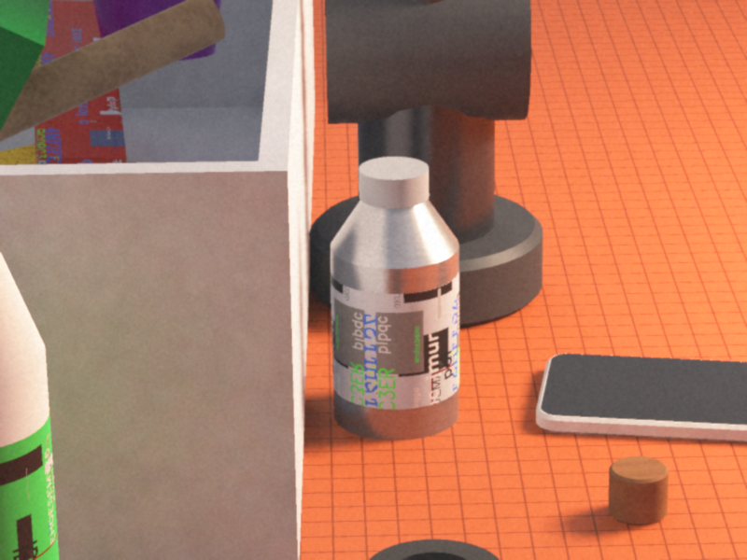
Which is farther away in this picture, pixel (x=254, y=105) or the bottle @ (x=395, y=308)?
A: pixel (x=254, y=105)
B: the bottle @ (x=395, y=308)

A

What's the distance from my viewpoint to pixel (x=638, y=287)?
A: 196.1 cm
B: 132.1 cm

B

Identify the one closer to the camera: pixel (x=312, y=442) or pixel (x=696, y=92).
A: pixel (x=696, y=92)
B: pixel (x=312, y=442)

B

camera to the cylinder @ (x=638, y=490) distance pls
A: 51.7 cm
B: 107.3 cm

B

Estimate, in the real 3D scene, the distance from the bottle @ (x=395, y=308) to the cylinder @ (x=638, y=490).
A: 7.0 cm
B: 13.7 cm

B

distance from pixel (x=708, y=405) to pixel (x=696, y=92)?
A: 26.1 cm
B: 47.5 cm

B

